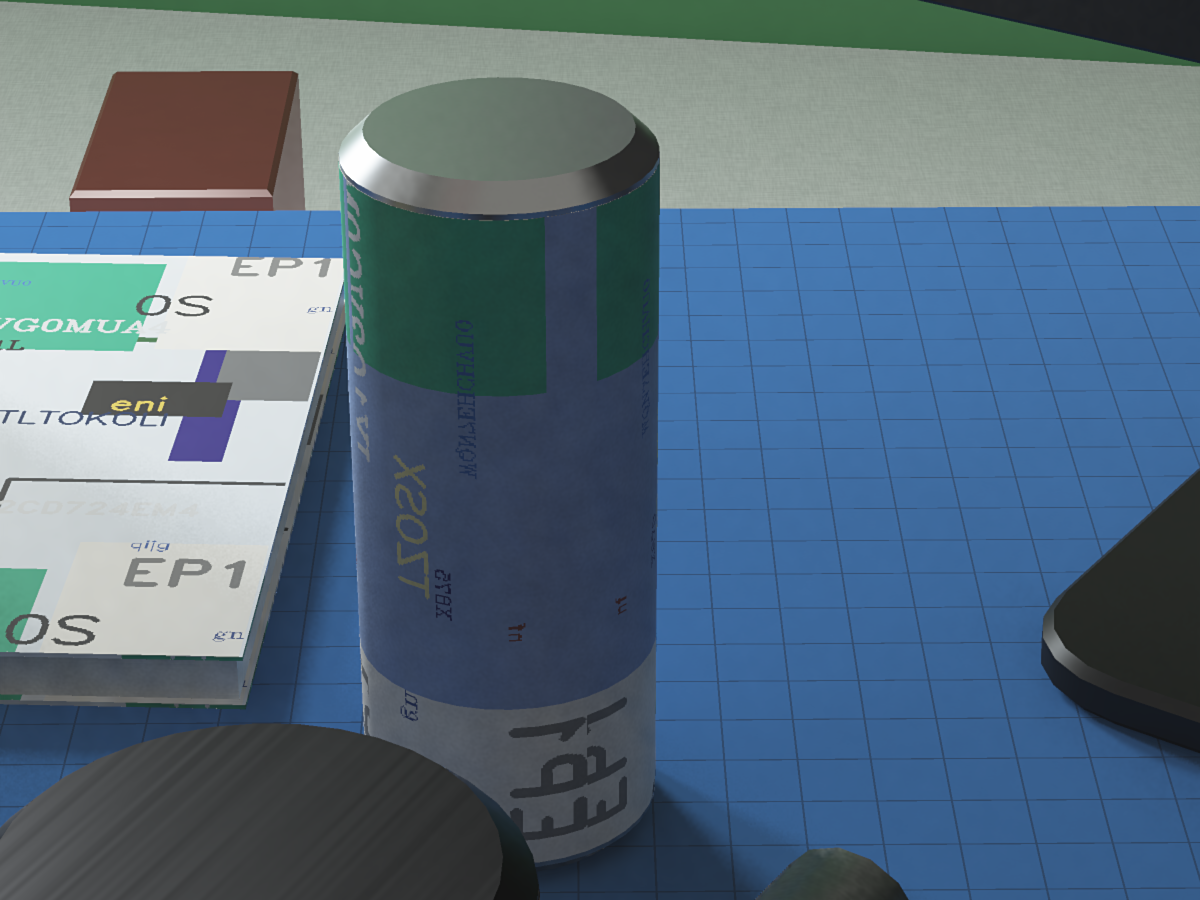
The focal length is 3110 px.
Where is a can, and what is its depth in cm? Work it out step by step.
Location: (508, 444)
Opposite edges: (352, 474), (657, 474)
Apparent span = 657 - 352 = 305 px
Actual span ≈ 5.2 cm
Depth = focal length * actual span / apparent span = 3110 * 5.2 / 305 = 53.0 cm
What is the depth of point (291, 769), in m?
0.367
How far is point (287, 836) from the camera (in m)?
0.355
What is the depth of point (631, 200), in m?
0.501
